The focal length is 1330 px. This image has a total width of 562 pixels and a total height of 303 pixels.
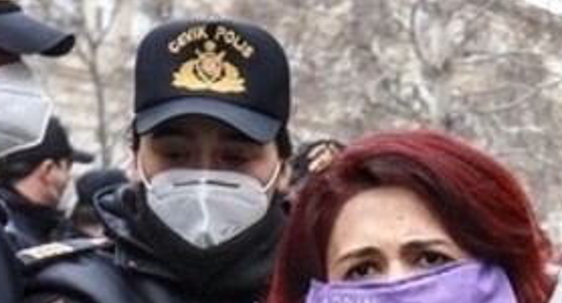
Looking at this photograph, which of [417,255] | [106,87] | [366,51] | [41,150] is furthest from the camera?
[106,87]

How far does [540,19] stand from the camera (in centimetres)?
1863

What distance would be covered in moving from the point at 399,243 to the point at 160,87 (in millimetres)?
919

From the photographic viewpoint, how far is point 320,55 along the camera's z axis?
19461 millimetres

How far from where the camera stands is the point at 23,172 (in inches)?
244

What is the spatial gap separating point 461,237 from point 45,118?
67.9 inches

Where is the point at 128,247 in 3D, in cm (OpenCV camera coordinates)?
(-31, 20, 274)

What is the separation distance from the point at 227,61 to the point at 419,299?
1.01 metres

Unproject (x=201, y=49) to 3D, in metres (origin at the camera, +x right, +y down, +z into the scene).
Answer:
(-0.17, -0.22, 2.89)

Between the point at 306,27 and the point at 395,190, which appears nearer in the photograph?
the point at 395,190

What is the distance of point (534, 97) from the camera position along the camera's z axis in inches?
789

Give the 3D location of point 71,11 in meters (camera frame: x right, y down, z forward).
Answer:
(-3.28, -2.21, 21.61)

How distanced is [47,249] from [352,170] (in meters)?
0.82

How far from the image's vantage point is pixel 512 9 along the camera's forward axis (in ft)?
62.1

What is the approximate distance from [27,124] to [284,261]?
1.37 meters

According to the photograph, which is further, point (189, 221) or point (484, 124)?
point (484, 124)

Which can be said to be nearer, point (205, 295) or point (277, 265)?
point (277, 265)

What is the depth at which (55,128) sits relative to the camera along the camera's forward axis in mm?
6642

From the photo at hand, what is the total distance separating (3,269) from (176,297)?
0.89 m

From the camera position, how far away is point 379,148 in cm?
218

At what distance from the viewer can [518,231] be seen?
6.97 ft

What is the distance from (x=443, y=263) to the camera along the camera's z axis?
210cm

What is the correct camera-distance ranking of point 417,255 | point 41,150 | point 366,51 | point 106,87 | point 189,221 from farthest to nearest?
point 106,87
point 366,51
point 41,150
point 189,221
point 417,255
